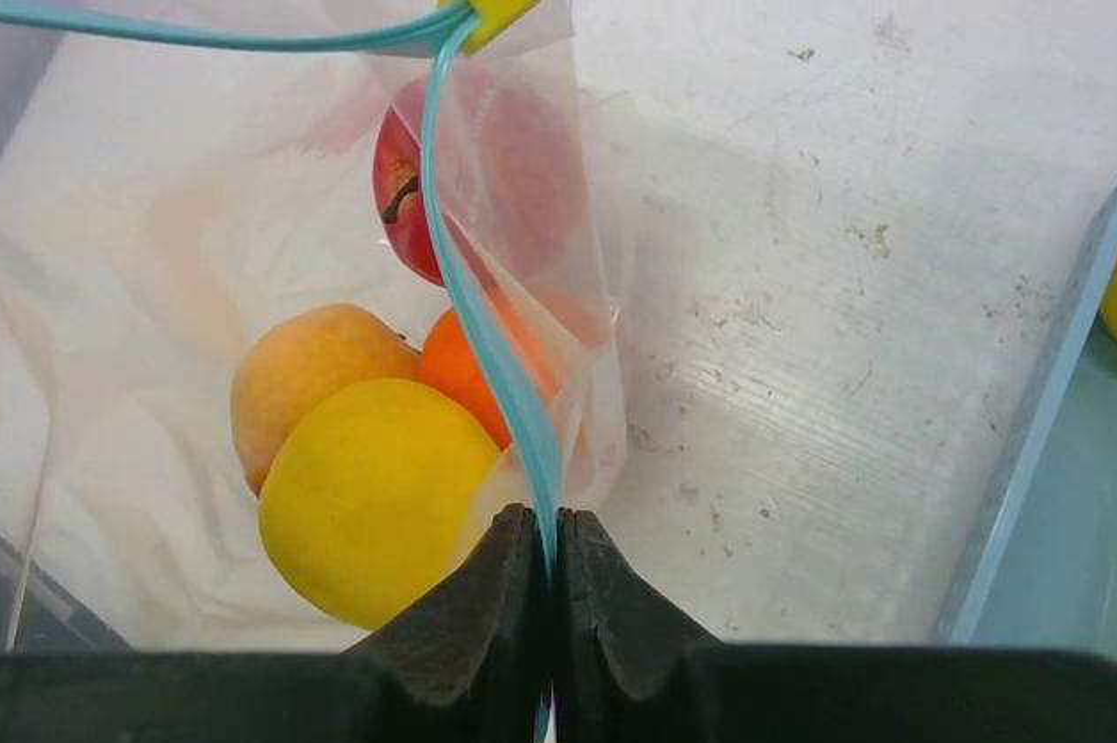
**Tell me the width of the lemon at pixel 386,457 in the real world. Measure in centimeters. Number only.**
5.8

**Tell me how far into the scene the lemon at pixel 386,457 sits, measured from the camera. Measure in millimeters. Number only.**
229

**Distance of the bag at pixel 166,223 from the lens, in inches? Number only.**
17.7

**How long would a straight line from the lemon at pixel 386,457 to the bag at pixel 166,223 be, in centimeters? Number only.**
31.2

